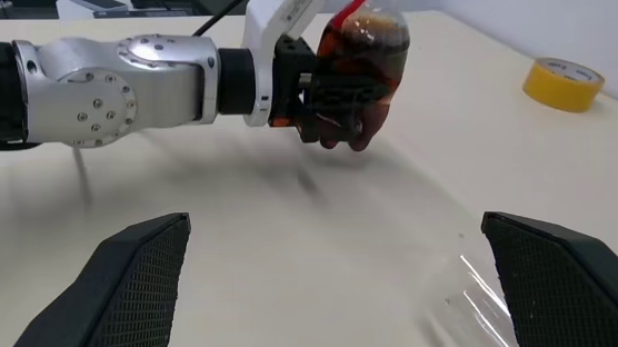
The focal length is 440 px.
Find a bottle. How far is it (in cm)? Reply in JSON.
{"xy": [366, 39], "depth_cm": 31.3}
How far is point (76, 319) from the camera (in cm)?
6.0
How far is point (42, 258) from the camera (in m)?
0.263
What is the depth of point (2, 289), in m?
0.244
